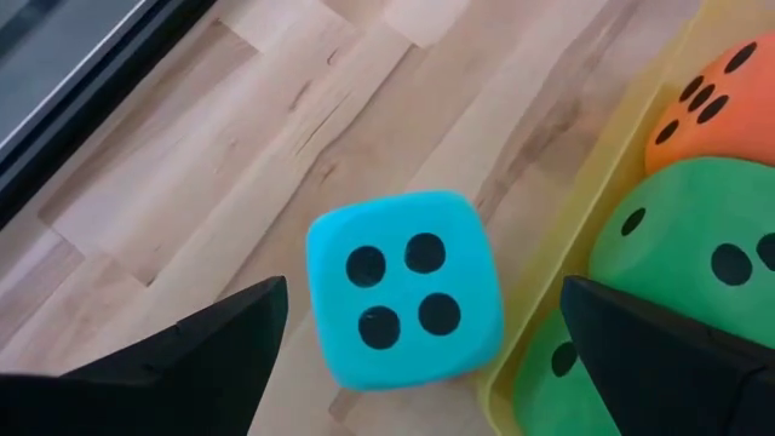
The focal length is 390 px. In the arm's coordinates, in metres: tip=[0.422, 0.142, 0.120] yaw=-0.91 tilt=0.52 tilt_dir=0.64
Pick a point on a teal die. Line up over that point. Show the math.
Teal die: pixel (407, 307)
Where the gripper would land: (414, 290)
Error right in the image: about -0.003 m
Error up in the image: about -0.008 m
Image right, in the arm's axes = (cos(yaw), sin(yaw)) = (cos(-0.91), sin(-0.91)) = (0.614, -0.790)
Image up, in the arm's axes = (-sin(yaw), cos(yaw)) = (0.790, 0.614)
Move = error right * image right + error up * image up = -0.003 * (0.614, -0.790) + (-0.008) * (0.790, 0.614) = (-0.008, -0.003) m
Goal = tip + move = (0.422, 0.142) + (-0.008, -0.003) = (0.414, 0.139) m
Distance to move = sqrt((-0.008)^2 + (-0.003)^2) = 0.009 m
Lined up already (within 0.02 m)? 0.009 < 0.02, so yes
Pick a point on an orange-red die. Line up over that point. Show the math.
Orange-red die: pixel (717, 122)
Where the gripper would land: (414, 290)
Error right in the image: about 0.154 m
Error up in the image: about 0.081 m
Image right, in the arm's axes = (cos(yaw), sin(yaw)) = (cos(-0.91), sin(-0.91)) = (0.614, -0.790)
Image up, in the arm's axes = (-sin(yaw), cos(yaw)) = (0.790, 0.614)
Move = error right * image right + error up * image up = 0.154 * (0.614, -0.790) + 0.081 * (0.790, 0.614) = (0.159, -0.072) m
Goal = tip + move = (0.422, 0.142) + (0.159, -0.072) = (0.581, 0.070) m
Distance to move = sqrt(0.159^2 + (-0.072)^2) = 0.175 m
Lined up already (within 0.02 m)? 0.175 >= 0.02, so no
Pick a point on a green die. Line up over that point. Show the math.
Green die: pixel (684, 246)
Where the gripper would land: (414, 290)
Error right in the image: about 0.116 m
Error up in the image: about 0.017 m
Image right, in the arm's axes = (cos(yaw), sin(yaw)) = (cos(-0.91), sin(-0.91)) = (0.614, -0.790)
Image up, in the arm's axes = (-sin(yaw), cos(yaw)) = (0.790, 0.614)
Move = error right * image right + error up * image up = 0.116 * (0.614, -0.790) + 0.017 * (0.790, 0.614) = (0.085, -0.081) m
Goal = tip + move = (0.422, 0.142) + (0.085, -0.081) = (0.507, 0.061) m
Distance to move = sqrt(0.085^2 + (-0.081)^2) = 0.117 m
Lined up already (within 0.02 m)? 0.117 >= 0.02, so no
